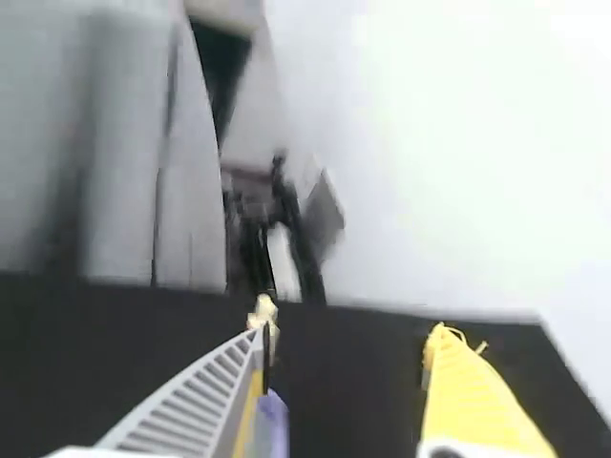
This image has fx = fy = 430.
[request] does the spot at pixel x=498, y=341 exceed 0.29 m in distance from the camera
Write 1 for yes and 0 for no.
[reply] 1
